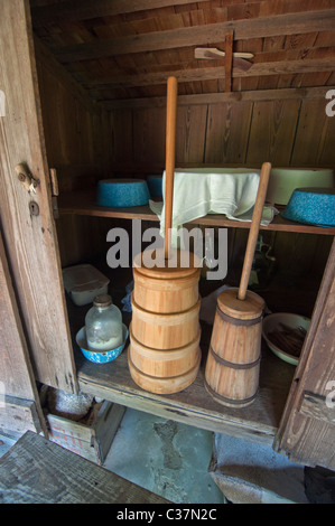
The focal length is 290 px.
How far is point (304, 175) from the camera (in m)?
1.244
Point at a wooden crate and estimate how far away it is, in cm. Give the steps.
Pixel: (87, 431)
Endpoints: (49, 439), (119, 423)
Size in pixels = sqrt((119 - 49)**2 + (439 - 423)**2) = 72 px
Physical size ~ 34.1 cm
Depth = focal length * physical size / size in pixels = 290 * 34.1 / 72 = 137.3 cm
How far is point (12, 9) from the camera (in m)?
0.779
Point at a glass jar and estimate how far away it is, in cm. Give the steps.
Pixel: (103, 325)
Endpoints: (103, 294), (103, 349)
Size in pixels = 349 - 294 = 55 px
Physical size ~ 24.4 cm
Depth = focal length * physical size / size in pixels = 290 * 24.4 / 55 = 128.7 cm
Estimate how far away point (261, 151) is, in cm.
175.9
